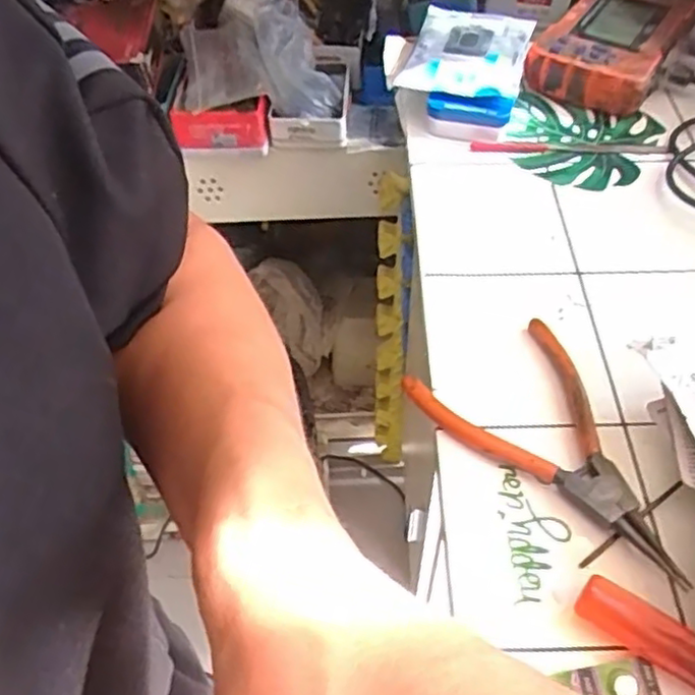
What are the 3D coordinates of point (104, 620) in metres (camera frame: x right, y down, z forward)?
(-0.074, 0.083, 0.211)

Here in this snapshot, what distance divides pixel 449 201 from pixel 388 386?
54.8 cm

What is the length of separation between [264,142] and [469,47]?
0.925 feet

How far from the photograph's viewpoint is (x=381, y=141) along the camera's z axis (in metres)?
0.780

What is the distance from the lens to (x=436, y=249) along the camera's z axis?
468 millimetres

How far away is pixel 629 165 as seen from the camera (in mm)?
521

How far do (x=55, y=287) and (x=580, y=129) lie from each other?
0.474 meters

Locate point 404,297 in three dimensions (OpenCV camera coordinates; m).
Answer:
(0.072, -0.061, 0.875)

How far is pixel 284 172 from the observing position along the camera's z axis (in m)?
0.795

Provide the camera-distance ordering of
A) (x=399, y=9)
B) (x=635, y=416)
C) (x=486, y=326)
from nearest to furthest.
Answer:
(x=635, y=416), (x=486, y=326), (x=399, y=9)

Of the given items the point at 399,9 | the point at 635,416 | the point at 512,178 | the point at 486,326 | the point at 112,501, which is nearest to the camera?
the point at 112,501

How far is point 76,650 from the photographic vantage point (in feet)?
0.670

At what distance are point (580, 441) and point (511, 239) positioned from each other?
16.1cm

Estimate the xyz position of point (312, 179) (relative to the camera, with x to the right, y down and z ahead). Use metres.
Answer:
(-0.038, -0.187, 0.798)

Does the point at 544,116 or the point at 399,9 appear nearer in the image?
the point at 544,116

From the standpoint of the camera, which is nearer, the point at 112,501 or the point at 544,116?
the point at 112,501

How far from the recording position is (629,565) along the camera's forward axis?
31.9 cm

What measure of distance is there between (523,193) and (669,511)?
0.833 ft

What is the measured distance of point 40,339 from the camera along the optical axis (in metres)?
0.194

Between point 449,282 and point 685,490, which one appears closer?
point 685,490

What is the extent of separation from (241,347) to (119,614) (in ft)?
0.319

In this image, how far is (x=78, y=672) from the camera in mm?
204

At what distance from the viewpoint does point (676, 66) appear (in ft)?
1.849
